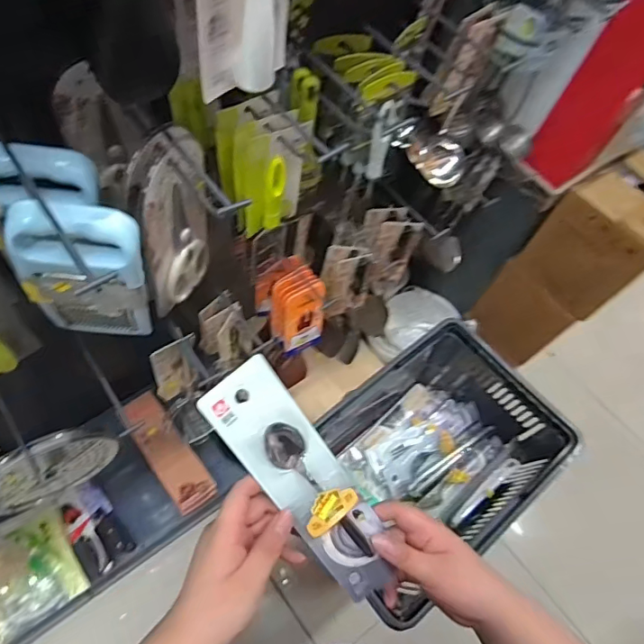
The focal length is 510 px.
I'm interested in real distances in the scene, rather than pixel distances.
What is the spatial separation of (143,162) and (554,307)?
3.574ft

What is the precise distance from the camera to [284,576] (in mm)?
1370

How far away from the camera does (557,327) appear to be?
4.386 feet

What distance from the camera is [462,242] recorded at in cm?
135.9

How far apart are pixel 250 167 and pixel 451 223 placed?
72.6 centimetres

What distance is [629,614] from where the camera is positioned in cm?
167.8

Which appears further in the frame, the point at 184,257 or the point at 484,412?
the point at 484,412

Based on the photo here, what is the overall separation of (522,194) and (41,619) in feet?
4.781

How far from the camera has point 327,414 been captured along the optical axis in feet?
3.428

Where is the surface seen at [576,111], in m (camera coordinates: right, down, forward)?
(0.534, -0.446, 1.167)

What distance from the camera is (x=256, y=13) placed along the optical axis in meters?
0.410

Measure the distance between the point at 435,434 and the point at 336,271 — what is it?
0.384m

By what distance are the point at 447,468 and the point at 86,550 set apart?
2.904 ft

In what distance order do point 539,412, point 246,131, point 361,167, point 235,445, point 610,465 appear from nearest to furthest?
1. point 235,445
2. point 246,131
3. point 361,167
4. point 539,412
5. point 610,465

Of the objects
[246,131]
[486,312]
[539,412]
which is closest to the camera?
[246,131]

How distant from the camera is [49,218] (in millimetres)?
439

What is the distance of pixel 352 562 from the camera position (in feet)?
1.485

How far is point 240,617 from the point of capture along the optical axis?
1.249 feet

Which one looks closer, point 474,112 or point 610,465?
point 474,112

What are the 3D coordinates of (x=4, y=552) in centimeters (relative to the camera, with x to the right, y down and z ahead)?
(-60.5, 44.0, 88.9)

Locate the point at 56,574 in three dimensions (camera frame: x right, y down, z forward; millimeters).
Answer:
(-626, 594, 1108)

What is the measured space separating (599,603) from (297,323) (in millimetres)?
1542

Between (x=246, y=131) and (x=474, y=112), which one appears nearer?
(x=246, y=131)
